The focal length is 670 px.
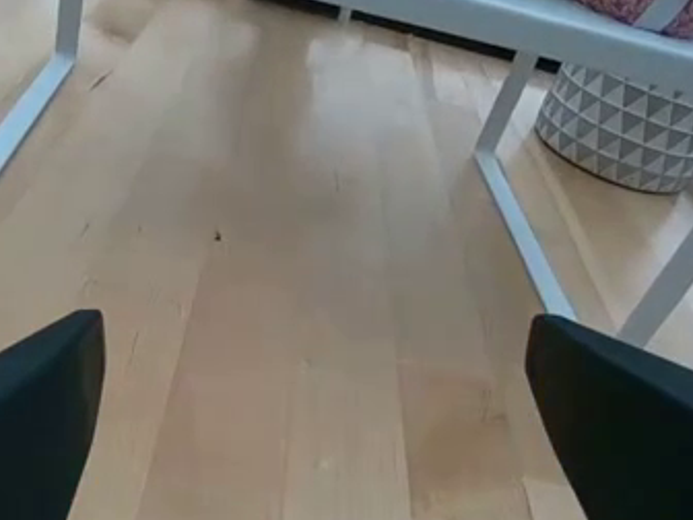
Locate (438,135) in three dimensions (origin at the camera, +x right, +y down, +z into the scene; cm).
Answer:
(6.6, -9.3, 50.7)

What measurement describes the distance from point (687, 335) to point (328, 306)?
21.1cm

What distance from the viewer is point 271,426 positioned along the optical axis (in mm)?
255

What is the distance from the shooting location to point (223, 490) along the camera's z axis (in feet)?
0.746

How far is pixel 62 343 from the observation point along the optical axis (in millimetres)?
87

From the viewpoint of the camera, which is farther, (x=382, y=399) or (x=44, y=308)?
(x=382, y=399)

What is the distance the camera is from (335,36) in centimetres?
61.3

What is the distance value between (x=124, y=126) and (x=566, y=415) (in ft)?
1.144

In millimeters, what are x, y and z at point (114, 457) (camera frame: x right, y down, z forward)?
(-79, 67, 222)

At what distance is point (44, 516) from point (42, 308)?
20.0 cm

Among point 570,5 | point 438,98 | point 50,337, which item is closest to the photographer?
point 50,337

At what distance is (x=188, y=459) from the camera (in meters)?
0.232

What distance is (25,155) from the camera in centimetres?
33.8

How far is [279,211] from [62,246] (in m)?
0.121

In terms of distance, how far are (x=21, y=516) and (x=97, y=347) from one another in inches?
1.18

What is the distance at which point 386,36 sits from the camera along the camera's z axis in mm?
652

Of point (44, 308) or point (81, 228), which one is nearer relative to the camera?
point (44, 308)

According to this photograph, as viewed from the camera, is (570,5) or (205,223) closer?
(570,5)

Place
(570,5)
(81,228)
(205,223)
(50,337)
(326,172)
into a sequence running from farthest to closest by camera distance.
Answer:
(326,172) → (205,223) → (81,228) → (570,5) → (50,337)

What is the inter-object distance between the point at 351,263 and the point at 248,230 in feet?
0.185

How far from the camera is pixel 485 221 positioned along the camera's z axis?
0.428 metres

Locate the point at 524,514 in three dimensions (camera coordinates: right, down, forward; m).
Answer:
(0.065, 0.094, 0.262)

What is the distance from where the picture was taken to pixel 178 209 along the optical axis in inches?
13.45
